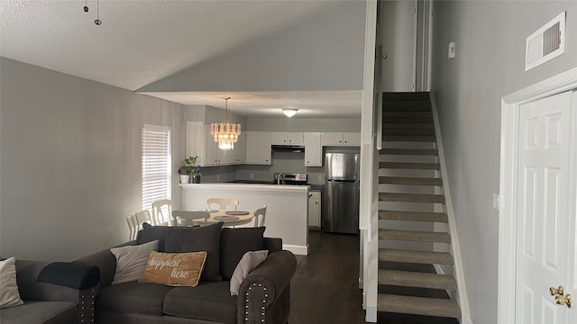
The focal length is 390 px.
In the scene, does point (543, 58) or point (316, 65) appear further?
point (316, 65)

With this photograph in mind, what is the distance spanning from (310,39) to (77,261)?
3.44m

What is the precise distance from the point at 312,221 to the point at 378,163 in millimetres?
3791

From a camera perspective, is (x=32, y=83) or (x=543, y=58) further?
(x=32, y=83)

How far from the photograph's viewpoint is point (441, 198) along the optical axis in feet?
15.2

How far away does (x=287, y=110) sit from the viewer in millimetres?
6992

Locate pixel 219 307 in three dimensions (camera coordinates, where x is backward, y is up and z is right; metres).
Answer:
(-3.12, -1.15, -0.54)

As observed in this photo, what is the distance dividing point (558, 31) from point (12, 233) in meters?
4.23

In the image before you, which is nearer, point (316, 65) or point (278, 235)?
point (316, 65)

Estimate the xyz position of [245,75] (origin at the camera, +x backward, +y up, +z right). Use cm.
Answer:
(-497, 110, -54)

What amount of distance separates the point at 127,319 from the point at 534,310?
117 inches

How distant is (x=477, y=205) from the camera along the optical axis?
3.48 metres

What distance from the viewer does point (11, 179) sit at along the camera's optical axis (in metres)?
3.39

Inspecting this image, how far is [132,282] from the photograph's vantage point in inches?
141

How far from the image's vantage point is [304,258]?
20.1ft

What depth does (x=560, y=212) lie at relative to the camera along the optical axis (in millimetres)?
2096

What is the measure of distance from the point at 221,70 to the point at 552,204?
3931mm

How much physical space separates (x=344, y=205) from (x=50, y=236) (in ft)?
17.8

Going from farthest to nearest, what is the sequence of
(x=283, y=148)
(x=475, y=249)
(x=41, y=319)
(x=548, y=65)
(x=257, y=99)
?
(x=283, y=148), (x=257, y=99), (x=475, y=249), (x=41, y=319), (x=548, y=65)

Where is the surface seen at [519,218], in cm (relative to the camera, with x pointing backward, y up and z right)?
(-262, -37, 154)

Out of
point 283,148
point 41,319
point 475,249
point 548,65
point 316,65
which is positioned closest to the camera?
point 548,65

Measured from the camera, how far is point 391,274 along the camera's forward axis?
4.10 m

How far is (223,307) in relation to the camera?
311 cm
